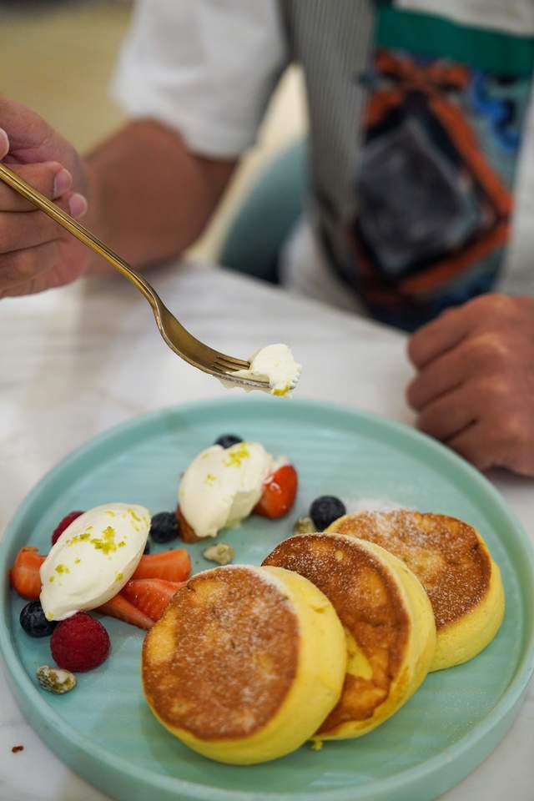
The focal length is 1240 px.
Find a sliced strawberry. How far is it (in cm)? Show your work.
Position in the image: (150, 595)
Endpoints: (121, 594), (173, 594)
Span in the image = 173 − 121 = 52 px
Real span ≈ 2.4 cm
Distance from the camera = focal length × real span ÷ span in the image = 1240 × 2.4 ÷ 52 = 57.2 cm
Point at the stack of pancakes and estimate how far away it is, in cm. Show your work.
Position in the image: (319, 635)
Endpoints: (149, 705), (492, 562)
Span in the image = √((492 − 149)² + (705 − 562)²) = 372 px
Real span ≈ 15.7 cm
Distance from the camera = focal length × real span ÷ span in the image = 1240 × 15.7 ÷ 372 = 52.3 cm
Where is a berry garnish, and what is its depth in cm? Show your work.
Position in the image: (79, 643)
Endpoints: (55, 660), (103, 627)
Span in the image = √((103 − 55)² + (660 − 627)²) = 58 px
Real span ≈ 2.6 cm
Distance from the camera = focal length × real span ÷ span in the image = 1240 × 2.6 ÷ 58 = 55.6 cm
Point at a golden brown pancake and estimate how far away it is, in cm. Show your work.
Position in the image: (367, 625)
Endpoints: (339, 535), (392, 713)
Span in the image = √((392 − 339)² + (713 − 535)²) = 186 px
Real span ≈ 7.9 cm
Distance from the camera = focal length × real span ÷ span in the image = 1240 × 7.9 ÷ 186 = 52.7 cm
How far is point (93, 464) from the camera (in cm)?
67.1
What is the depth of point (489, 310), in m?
0.70
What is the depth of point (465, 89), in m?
0.84
